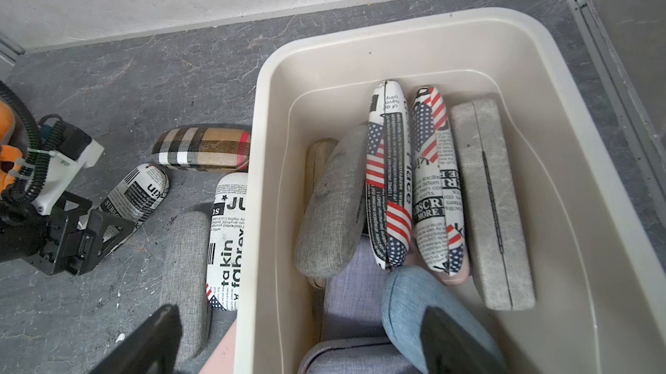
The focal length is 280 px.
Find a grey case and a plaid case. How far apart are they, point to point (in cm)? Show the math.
Grey case: at (497, 246), depth ≈ 21.9 cm
Plaid case: at (204, 149), depth ≈ 40.1 cm
Difference across the image ≈ 30.6 cm
Depth difference = 40.1 - 21.9 = 18.2 cm
Distance = sqrt(difference across the image^2 + depth difference^2) = sqrt(30.6^2 + 18.2^2) = 35.6 cm
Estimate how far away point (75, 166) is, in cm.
30.1
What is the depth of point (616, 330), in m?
0.156
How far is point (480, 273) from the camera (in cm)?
22.3
